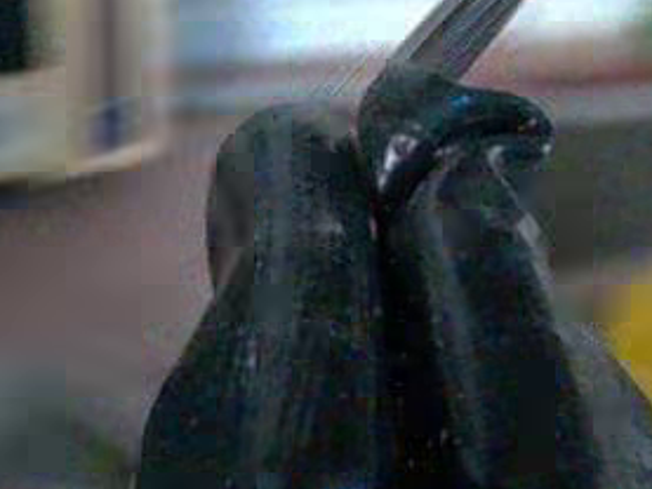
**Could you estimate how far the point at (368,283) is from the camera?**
72 mm.

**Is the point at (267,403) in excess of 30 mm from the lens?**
Yes.

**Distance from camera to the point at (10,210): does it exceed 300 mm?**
Yes.

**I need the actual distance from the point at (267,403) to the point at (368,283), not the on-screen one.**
14 mm.

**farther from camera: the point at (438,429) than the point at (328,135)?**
No.

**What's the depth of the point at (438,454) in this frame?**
66 mm.

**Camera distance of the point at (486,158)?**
88 mm.

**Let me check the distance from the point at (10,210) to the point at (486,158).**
326 mm.

